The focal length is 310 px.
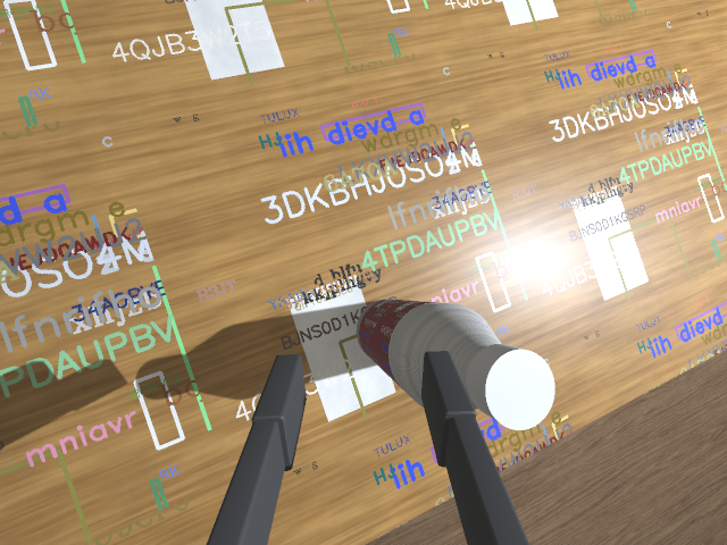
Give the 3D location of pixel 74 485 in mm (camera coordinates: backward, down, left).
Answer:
(-242, 168, 229)

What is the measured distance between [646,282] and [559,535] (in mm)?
1589

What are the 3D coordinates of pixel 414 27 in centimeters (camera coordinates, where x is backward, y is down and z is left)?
(-32.7, -26.2, -5.4)

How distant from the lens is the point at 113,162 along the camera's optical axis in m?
0.263

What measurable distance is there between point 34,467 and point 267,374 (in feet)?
0.601

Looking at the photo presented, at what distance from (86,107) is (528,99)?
43.8 cm

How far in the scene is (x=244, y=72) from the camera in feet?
0.950

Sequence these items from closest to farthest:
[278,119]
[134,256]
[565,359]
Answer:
[134,256] → [278,119] → [565,359]

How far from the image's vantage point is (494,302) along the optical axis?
1.065 ft

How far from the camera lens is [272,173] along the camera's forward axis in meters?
0.288

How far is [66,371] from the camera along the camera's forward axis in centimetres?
24.6

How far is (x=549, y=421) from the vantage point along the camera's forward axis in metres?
0.328

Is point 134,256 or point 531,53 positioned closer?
point 134,256

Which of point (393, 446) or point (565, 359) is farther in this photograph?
point (565, 359)

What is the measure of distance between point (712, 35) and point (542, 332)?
19.00 inches

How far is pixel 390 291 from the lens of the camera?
30.3cm

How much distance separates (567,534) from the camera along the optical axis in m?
1.350
